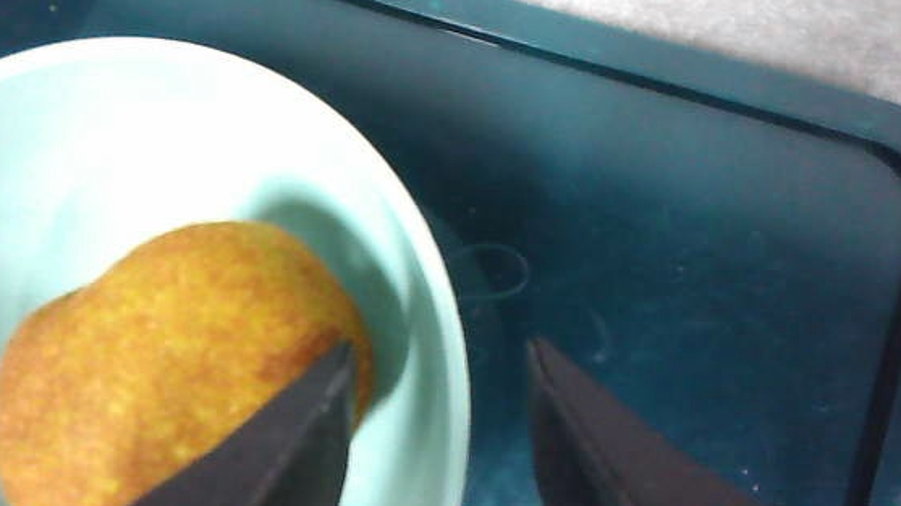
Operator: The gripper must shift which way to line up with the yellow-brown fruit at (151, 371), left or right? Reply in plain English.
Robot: Left, that's it.
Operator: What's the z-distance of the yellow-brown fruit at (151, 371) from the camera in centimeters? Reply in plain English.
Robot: Around 11.5cm.
